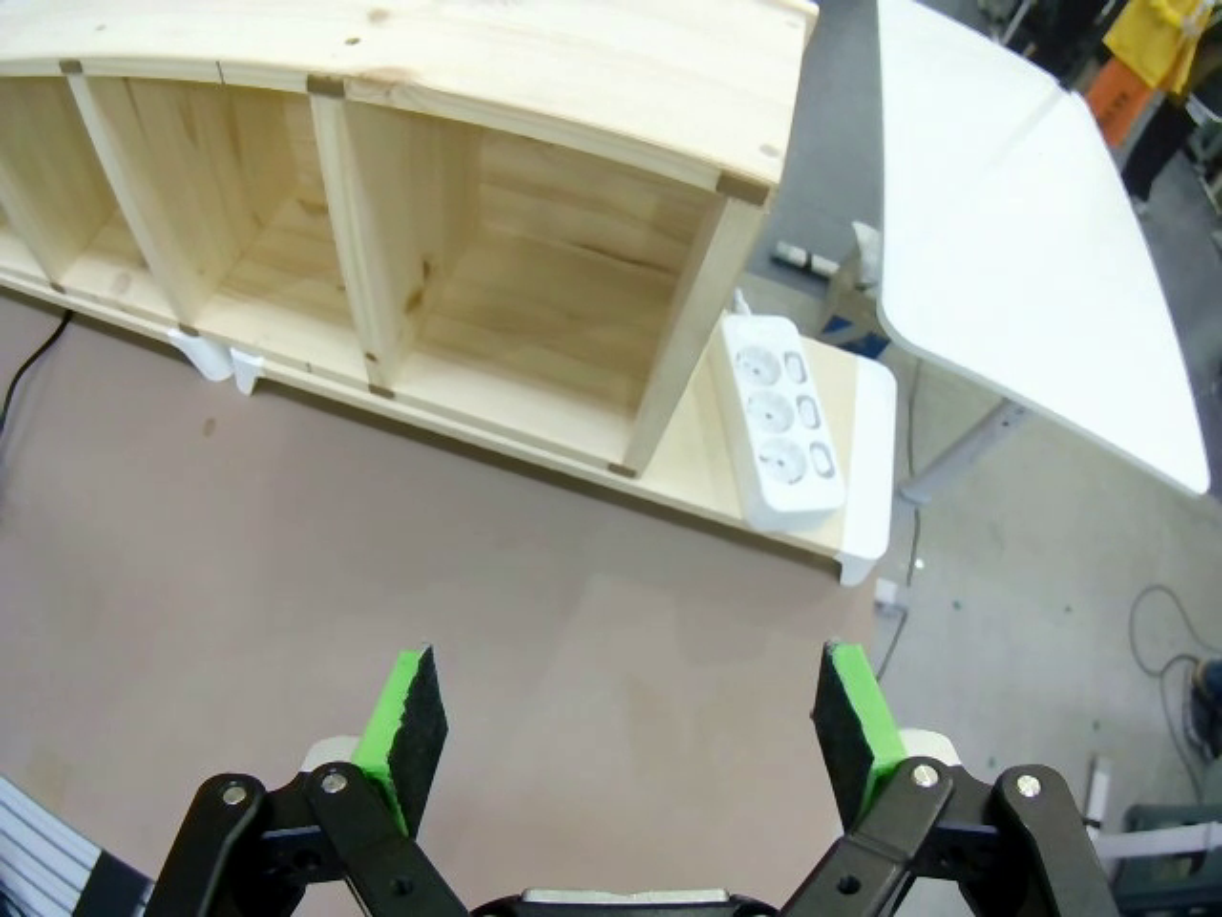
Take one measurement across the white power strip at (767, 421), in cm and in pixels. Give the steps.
Physical span ≈ 8.0 cm
Edges: (726, 432), (822, 408)
Span in pixels = √((822 - 726)² + (432 - 408)²) = 99 px
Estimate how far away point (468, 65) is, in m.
0.266
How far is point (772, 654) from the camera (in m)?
0.525
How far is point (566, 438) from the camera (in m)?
0.500
